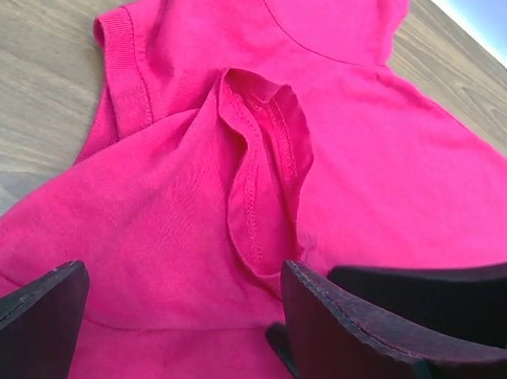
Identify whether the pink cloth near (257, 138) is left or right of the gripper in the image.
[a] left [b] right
b
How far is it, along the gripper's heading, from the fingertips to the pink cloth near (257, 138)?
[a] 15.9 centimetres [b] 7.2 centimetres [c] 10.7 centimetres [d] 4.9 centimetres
c
